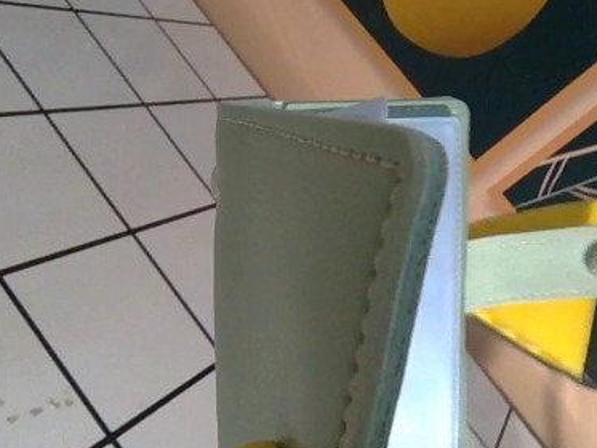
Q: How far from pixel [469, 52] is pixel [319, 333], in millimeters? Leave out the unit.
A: 608
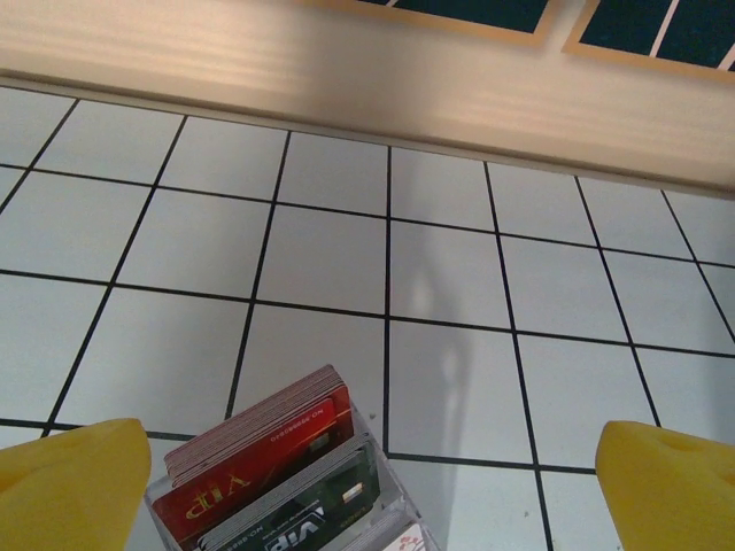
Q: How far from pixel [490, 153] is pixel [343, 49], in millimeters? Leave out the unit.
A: 191
